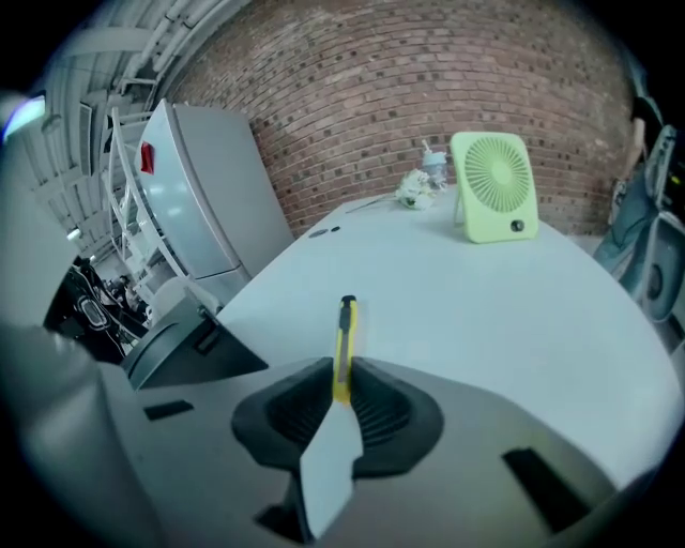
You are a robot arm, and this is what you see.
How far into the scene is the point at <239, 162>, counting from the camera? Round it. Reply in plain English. That's 27 in.
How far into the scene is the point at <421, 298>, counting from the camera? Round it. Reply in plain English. That's 6 in.
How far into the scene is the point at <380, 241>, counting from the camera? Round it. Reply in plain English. That's 12 in.
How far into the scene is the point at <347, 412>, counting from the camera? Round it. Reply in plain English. That's 4 in.
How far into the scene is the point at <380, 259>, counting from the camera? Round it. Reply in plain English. That's 10 in.
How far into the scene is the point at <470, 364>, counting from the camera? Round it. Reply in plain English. That's 4 in.
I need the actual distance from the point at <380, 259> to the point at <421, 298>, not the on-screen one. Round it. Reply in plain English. It comes to 4 in.
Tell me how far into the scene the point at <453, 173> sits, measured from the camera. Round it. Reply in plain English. Roughly 28 in from the viewpoint.
